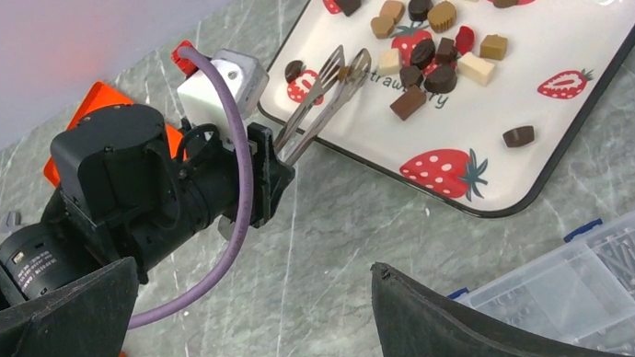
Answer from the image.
- the white strawberry-print tray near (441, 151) left-right relation to gripper: right
- the chocolate near (441, 80) offset from gripper (L/R) (cm; positive means right): 20
